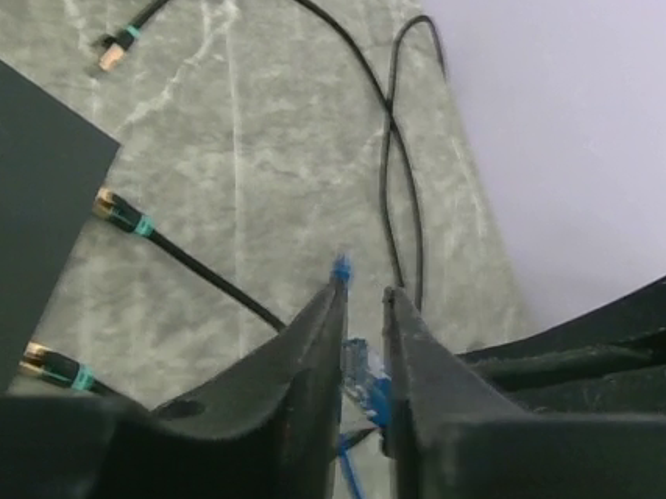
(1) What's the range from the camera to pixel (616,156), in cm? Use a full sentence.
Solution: Pixel (616,156) has a depth from the camera of 69.1 cm.
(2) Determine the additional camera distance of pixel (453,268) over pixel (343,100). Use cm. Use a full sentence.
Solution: The distance from the camera to pixel (453,268) minus the distance to pixel (343,100) comes out to 8.5 cm.
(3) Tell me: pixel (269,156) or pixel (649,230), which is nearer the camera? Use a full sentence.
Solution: Comparing pixel (269,156) and pixel (649,230), the smaller distance from the camera belongs to pixel (269,156).
